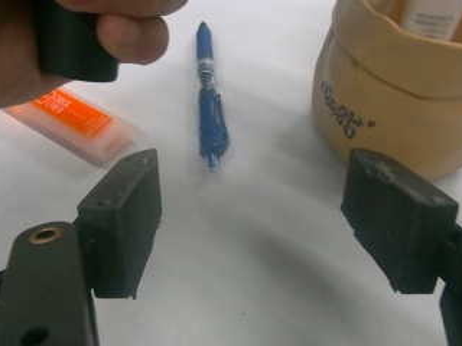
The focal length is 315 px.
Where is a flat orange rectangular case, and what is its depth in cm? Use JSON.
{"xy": [70, 122], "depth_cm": 18.1}
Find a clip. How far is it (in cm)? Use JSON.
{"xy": [210, 101], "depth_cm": 18.8}
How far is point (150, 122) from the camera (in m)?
0.196
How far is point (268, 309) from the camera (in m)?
0.123
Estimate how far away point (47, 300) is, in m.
0.051
